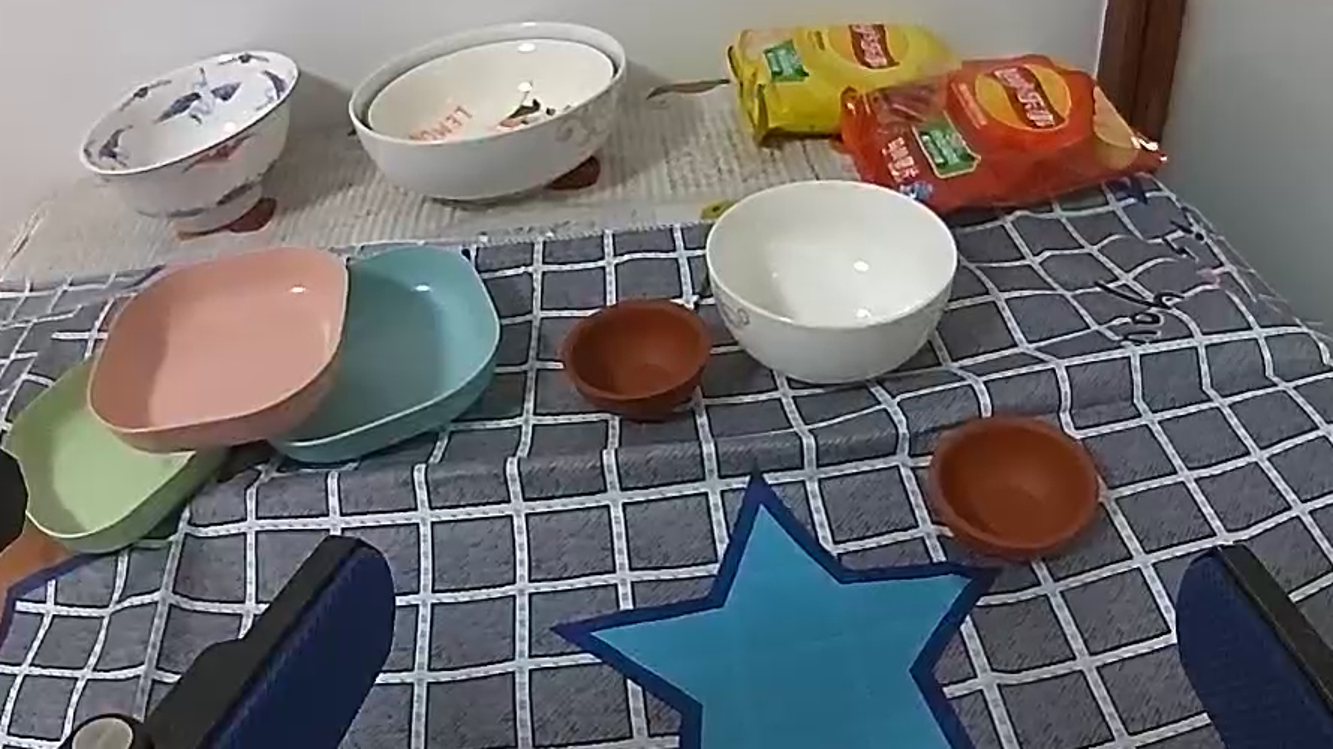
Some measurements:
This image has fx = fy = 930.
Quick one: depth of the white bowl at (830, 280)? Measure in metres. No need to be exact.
That's 0.49 metres.
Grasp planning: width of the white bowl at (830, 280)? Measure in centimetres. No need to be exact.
Best guess: 12 centimetres.
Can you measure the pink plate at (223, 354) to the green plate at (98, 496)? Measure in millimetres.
Looks like 108 millimetres.
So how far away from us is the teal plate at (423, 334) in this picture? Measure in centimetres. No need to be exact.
49 centimetres.
